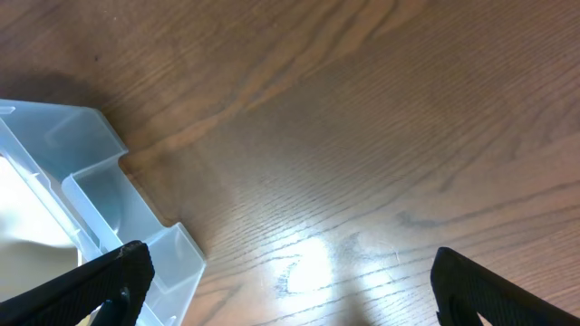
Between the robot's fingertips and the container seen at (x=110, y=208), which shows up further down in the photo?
the robot's fingertips
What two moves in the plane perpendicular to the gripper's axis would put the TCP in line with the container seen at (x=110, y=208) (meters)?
left: 0.201m, down: 0.114m
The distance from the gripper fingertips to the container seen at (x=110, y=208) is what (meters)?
approx. 0.309m
